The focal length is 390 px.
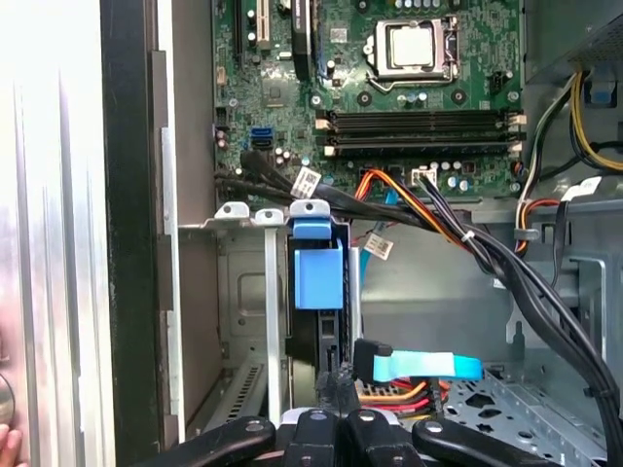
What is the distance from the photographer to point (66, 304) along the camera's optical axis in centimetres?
33.1

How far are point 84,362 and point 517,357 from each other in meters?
0.373

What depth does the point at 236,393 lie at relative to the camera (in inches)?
10.20

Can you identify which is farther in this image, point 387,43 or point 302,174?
point 387,43

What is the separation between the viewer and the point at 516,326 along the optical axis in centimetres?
26.5

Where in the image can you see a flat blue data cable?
(428,366)

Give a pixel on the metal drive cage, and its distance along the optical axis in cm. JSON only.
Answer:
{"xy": [244, 291], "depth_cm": 32.3}

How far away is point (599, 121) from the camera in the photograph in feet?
1.026

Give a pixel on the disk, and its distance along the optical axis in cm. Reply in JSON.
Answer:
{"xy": [316, 276], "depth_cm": 16.8}

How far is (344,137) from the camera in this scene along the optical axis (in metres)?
0.302

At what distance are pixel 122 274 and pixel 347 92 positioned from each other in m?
0.225

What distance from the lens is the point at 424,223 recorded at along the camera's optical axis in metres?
0.257

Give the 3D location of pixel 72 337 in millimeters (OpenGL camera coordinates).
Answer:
(-209, -86, -333)

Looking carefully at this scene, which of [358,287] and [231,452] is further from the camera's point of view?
[358,287]

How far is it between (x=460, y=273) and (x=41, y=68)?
399 mm

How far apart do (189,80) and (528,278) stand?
24.4 cm

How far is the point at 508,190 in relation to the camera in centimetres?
30.6

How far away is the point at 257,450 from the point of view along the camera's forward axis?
0.103 m

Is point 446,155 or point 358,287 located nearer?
point 358,287

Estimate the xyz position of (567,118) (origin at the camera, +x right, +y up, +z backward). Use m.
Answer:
(0.207, 0.097, -0.309)
